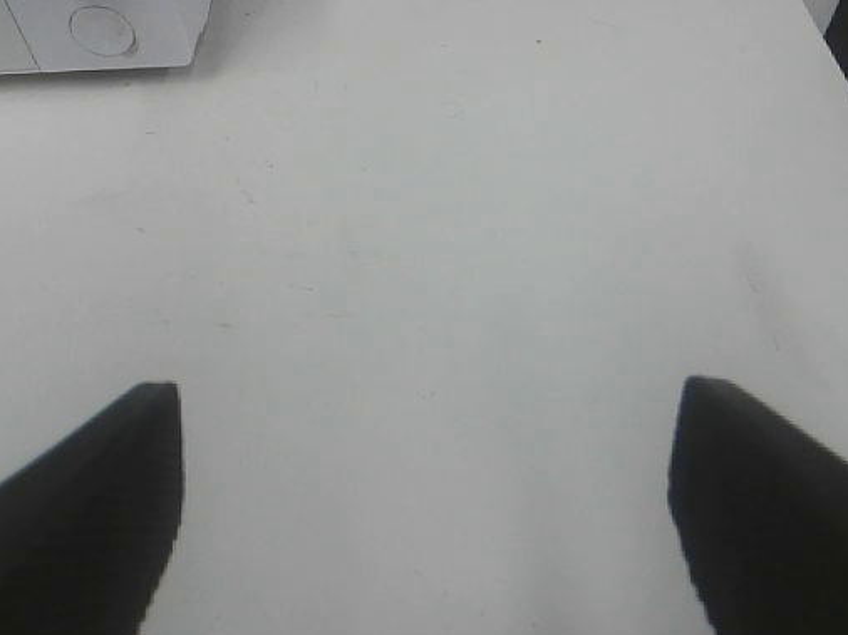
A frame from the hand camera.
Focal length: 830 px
Q: Ignore everything else; how wide is the round button seen at x=101, y=29? Give it in cm. Just the number.
A: 3.6
